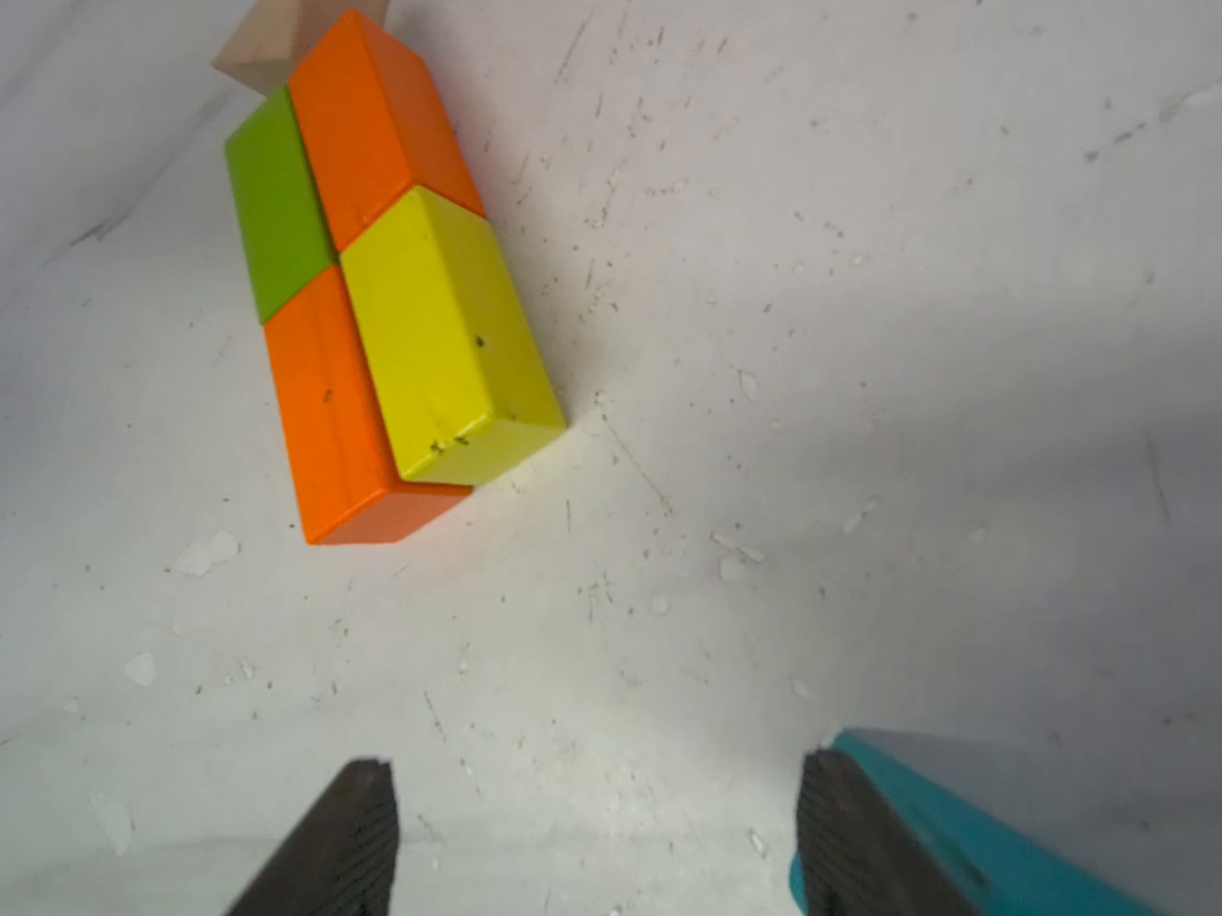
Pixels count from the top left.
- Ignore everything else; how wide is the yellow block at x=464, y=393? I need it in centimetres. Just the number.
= 4
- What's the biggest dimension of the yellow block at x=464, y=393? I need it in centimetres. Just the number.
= 7
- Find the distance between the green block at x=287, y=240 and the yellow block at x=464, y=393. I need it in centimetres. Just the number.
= 8
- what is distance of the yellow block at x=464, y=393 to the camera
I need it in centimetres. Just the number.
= 16
